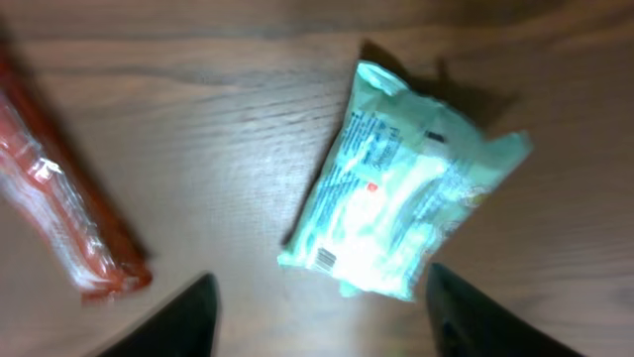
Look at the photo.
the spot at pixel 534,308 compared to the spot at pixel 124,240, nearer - The spot at pixel 124,240.
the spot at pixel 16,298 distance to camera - 247 millimetres.
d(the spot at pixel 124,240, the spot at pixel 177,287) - 57 millimetres.
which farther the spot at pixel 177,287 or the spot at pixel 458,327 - The spot at pixel 177,287.
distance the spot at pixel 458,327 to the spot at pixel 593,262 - 225 millimetres.
